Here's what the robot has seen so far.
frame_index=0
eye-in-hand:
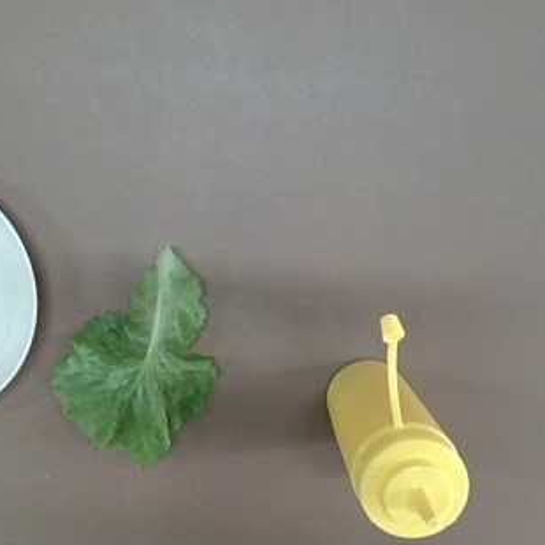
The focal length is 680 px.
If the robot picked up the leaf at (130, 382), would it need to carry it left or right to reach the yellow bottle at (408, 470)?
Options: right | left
right
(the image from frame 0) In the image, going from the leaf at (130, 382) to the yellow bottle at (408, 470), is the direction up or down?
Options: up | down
down
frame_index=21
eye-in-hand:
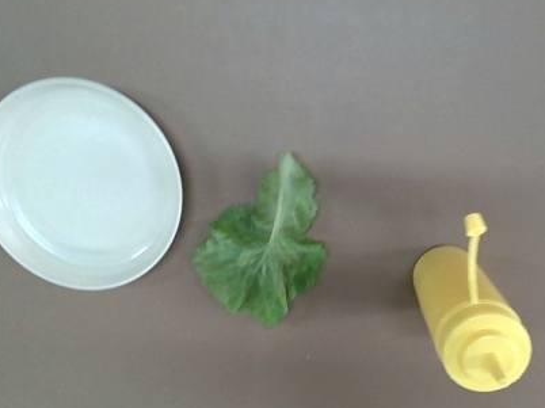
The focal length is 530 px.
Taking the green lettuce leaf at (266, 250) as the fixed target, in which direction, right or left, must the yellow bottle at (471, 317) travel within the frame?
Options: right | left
left
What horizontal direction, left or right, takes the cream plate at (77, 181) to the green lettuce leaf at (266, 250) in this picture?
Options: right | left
right
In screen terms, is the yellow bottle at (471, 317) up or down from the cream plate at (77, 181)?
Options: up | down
down
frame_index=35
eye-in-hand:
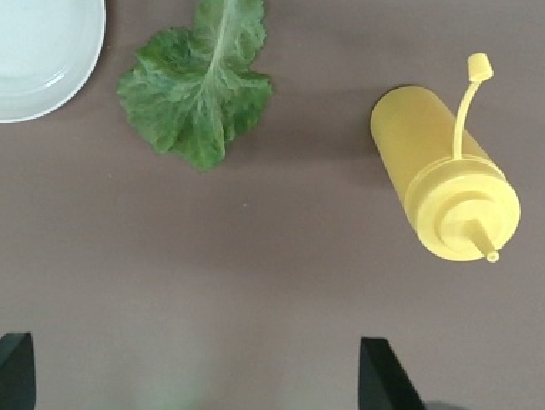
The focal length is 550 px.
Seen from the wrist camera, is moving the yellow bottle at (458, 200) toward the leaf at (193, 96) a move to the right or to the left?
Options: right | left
left
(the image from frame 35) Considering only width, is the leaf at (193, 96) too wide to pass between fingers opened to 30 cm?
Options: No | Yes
No
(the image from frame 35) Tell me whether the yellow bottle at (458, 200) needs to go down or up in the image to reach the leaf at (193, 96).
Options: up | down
up
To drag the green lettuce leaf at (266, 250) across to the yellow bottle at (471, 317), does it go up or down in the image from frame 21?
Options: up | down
down
